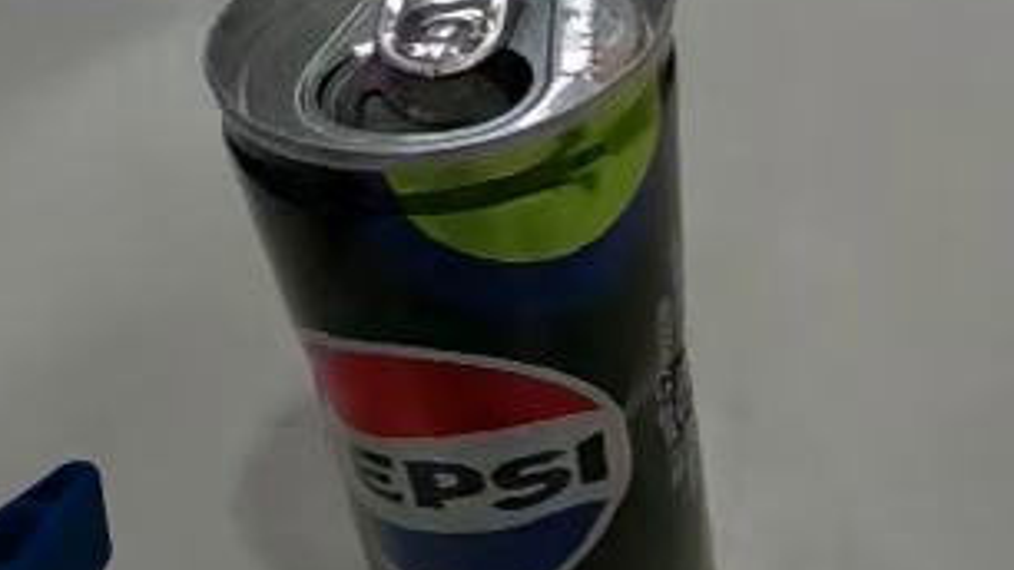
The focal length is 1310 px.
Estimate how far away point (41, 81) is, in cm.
33.5
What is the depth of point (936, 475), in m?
0.21
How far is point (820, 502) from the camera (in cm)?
20.8
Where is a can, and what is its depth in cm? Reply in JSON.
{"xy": [468, 193], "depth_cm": 12.5}
